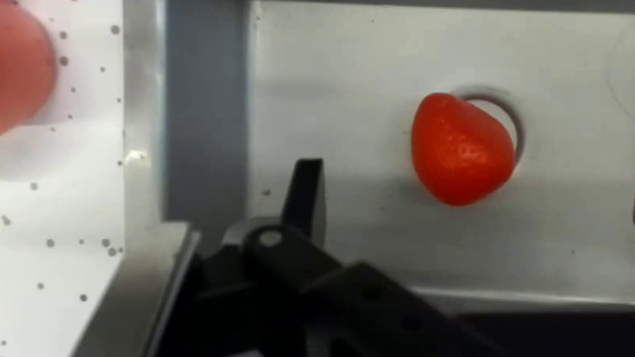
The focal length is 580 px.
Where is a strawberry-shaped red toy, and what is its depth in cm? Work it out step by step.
Location: (459, 152)
Opposite edges: (411, 149), (520, 149)
Size in pixels = 520 - 411 = 109 px
Actual size ~ 4.5 cm
Distance from the camera = focal length * actual size / size in pixels = 580 * 4.5 / 109 = 23.9 cm
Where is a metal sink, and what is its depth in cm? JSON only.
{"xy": [143, 50], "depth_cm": 19.8}
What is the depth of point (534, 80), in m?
0.253
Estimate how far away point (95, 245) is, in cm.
21.5
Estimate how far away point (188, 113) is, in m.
0.221
